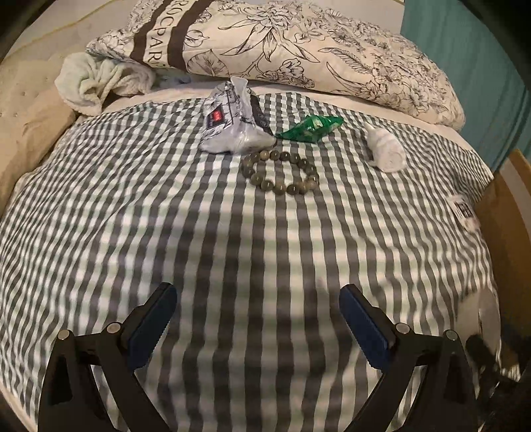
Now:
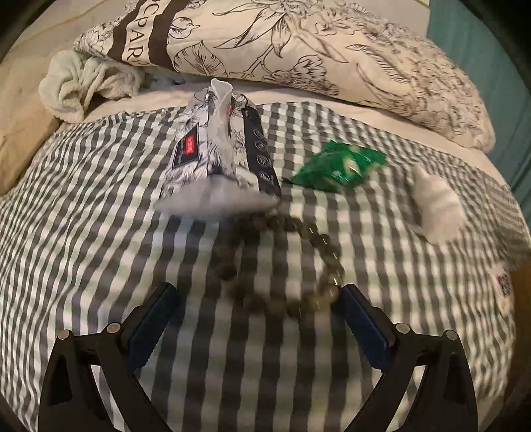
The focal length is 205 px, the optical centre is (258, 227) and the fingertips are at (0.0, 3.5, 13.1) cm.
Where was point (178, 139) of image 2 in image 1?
[206, 114]
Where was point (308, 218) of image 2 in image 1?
[293, 153]
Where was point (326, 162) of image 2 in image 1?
[303, 124]
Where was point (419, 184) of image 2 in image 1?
[369, 134]
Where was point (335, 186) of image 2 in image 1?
[310, 137]
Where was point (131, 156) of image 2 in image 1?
[166, 129]
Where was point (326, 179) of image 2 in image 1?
[303, 131]
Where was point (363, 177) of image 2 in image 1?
[328, 131]
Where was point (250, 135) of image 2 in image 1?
[255, 110]
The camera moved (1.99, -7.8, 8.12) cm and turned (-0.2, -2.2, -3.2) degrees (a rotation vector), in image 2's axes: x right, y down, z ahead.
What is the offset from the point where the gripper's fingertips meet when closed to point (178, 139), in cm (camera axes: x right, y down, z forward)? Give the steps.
Match in image 1: (206, 114)
Lens distortion: large, but it mostly cancels out here
With the camera's turn undone = (206, 114) rotated by (0.2, 2.2, 3.2) degrees = (221, 112)
Parallax in x = 221 - 178 = 43 px
Pixels from centre = 221 - 258 = -37 px
Depth = (focal length * move right - pixels from centre * move ahead) / parallax = (205 * 1.99 - (-37) * 8.12) / 43 = (407.95 - (-300.44)) / 43 = 708.39 / 43 = 16.5 cm
Right of the camera ~ -7.3 cm
Down from the camera ~ -8.0 cm
Offset = (right, down, depth) - fingertips = (-7.3, -8.0, 16.5) - (0.0, 3.5, 13.1) = (-7.3, -11.5, 3.4) cm
Between the fingers? no
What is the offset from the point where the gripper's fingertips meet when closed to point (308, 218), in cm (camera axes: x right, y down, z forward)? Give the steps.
Match in image 1: (293, 153)
Lens distortion: too large to triangulate
Depth ~ 14.4 cm
Right of the camera = (x - centre x) * depth / focal length = (308 - 258) * 14.4 / 205 = 3.5 cm
Down from the camera = (y - centre y) * depth / focal length = (218 - 227) * 14.4 / 205 = -0.6 cm
Offset = (right, down, depth) - fingertips = (3.5, -0.6, 14.4) - (0.0, 3.5, 13.1) = (3.5, -4.1, 1.3) cm
Between the fingers? no
